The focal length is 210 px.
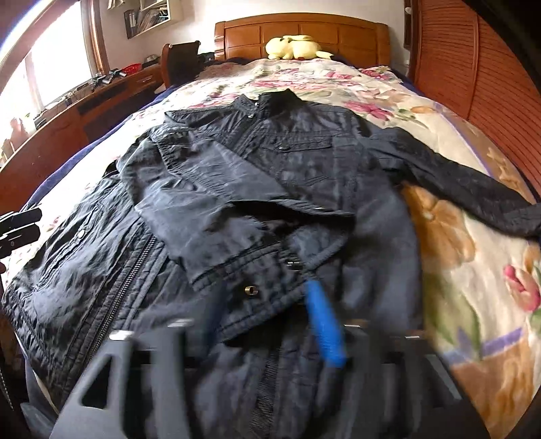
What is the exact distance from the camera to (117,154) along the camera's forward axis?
427 millimetres

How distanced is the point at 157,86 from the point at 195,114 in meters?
1.431

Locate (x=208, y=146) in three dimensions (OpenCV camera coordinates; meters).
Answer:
(-0.113, -0.154, 0.352)

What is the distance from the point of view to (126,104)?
3.497 ft

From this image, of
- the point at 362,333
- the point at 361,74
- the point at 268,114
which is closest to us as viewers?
the point at 362,333

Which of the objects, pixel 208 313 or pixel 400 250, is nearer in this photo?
pixel 208 313

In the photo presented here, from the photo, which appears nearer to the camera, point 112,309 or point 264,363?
point 264,363

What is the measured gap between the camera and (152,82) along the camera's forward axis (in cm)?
118.8

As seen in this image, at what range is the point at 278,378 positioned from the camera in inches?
4.60

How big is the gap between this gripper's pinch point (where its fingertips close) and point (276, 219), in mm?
98

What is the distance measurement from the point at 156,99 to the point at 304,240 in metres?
1.159

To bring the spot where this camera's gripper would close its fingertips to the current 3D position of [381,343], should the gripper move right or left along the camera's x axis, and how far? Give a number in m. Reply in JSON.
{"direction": "right", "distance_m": 0.040}

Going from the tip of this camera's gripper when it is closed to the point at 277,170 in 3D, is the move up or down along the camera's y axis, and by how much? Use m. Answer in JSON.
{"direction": "up", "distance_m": 0.119}

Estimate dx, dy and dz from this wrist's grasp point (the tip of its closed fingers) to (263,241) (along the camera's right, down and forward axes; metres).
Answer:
(-0.006, -0.028, 0.023)

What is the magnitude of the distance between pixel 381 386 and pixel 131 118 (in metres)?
1.045

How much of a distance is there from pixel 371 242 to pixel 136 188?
0.330 m

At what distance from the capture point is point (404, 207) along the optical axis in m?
0.204

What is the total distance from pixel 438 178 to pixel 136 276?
415 mm

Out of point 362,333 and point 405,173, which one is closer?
point 362,333

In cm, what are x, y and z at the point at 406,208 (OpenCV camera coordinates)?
(15.7, -2.5, 20.4)

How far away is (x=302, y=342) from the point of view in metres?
0.130

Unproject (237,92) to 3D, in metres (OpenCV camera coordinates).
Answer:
(-0.126, -0.529, 0.671)

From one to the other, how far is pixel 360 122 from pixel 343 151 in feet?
0.481

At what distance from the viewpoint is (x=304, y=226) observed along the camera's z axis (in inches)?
8.06

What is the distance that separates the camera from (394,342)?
6.0 cm

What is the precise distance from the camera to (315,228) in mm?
200

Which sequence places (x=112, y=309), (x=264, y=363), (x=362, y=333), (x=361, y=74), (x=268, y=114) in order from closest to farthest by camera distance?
(x=362, y=333)
(x=264, y=363)
(x=112, y=309)
(x=268, y=114)
(x=361, y=74)
